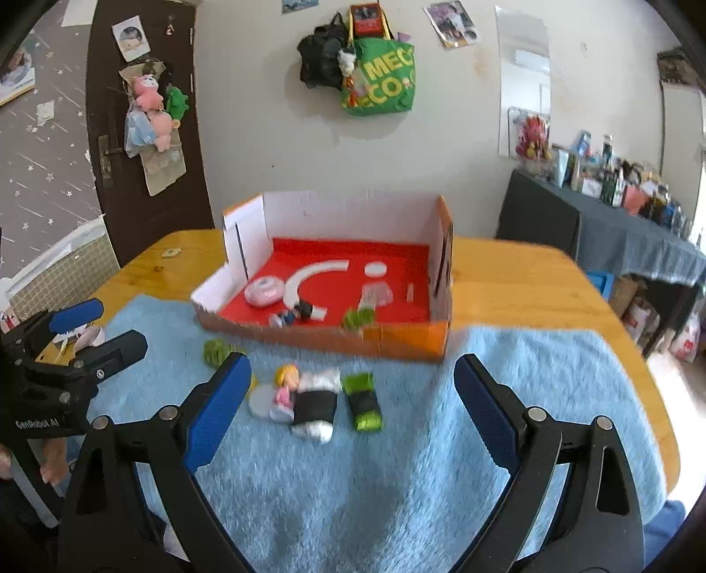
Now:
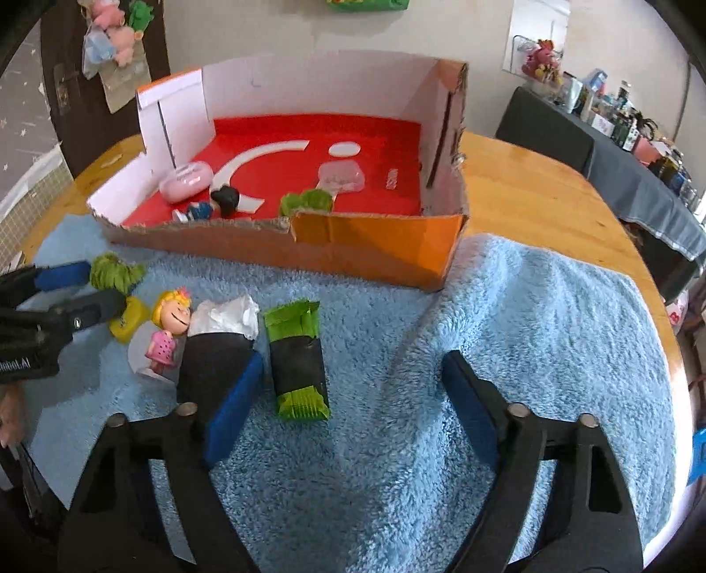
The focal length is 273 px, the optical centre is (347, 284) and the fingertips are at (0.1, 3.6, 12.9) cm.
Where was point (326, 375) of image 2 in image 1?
[380, 410]
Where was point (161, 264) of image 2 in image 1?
[259, 349]
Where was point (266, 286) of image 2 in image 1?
[339, 364]
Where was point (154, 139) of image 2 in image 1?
[233, 253]
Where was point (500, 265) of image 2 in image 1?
[479, 343]
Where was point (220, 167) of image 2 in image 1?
[286, 280]
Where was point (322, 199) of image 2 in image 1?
[371, 314]
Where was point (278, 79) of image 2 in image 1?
[323, 211]
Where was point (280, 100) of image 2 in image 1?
[325, 227]
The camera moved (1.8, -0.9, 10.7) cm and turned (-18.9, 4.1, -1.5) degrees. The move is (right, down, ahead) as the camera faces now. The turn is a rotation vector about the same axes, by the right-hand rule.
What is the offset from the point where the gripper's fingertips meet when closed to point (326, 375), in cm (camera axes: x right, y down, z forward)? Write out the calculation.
Match in image 1: (380, 410)
Lens distortion: too large to triangulate
Estimated depth ~ 11.4 cm
Right of the camera ~ -0.9 cm
Down from the camera ~ 4.0 cm
Offset = (right, down, depth) - fingertips = (-0.9, 4.0, 11.4) - (0.1, 3.6, 12.9) = (-1.0, 0.4, -1.5) cm
Between the fingers? yes
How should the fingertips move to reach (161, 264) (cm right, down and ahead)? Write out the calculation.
Match in image 1: (259, 349)
Lens distortion: too large to triangulate
Estimated depth ~ 15.3 cm
Right of the camera ~ -12.5 cm
Down from the camera ~ -1.3 cm
Offset = (right, down, depth) - fingertips = (-12.5, -1.3, 15.3) - (0.1, 3.6, 12.9) = (-12.6, -4.9, 2.4) cm
Between the fingers? no
